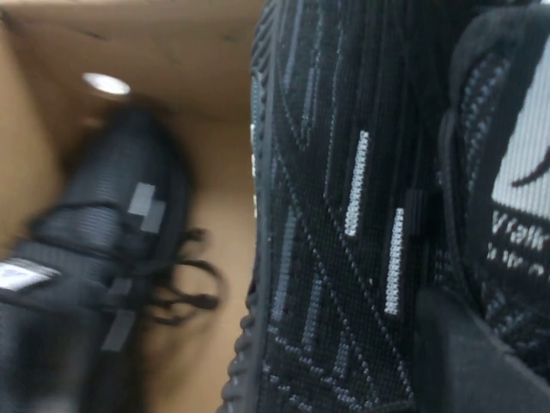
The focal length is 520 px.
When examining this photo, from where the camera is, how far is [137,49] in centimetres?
35.1

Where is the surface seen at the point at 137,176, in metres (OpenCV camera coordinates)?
(-0.091, -0.028, 0.351)

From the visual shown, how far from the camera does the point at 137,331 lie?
32.8 cm

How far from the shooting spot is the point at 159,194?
35.7cm

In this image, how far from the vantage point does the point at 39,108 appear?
0.378 metres

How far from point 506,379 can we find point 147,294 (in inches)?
10.68

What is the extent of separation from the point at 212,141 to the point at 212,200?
0.166 ft

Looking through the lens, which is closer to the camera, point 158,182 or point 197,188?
point 158,182

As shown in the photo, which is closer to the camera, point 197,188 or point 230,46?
point 230,46

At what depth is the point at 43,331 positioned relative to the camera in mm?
280

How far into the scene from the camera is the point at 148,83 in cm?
38.9

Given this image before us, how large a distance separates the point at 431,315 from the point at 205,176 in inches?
12.44

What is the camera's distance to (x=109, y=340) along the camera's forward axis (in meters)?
0.299

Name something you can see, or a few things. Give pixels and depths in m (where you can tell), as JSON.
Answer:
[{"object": "shoe", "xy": [344, 216]}, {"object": "matching black sneaker", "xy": [104, 242], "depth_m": 0.319}]

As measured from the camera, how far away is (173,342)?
0.360 metres

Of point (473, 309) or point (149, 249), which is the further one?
point (149, 249)

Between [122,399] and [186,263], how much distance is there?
4.00 inches

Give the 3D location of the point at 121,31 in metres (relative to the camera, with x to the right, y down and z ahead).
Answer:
(-0.096, -0.119, 0.336)
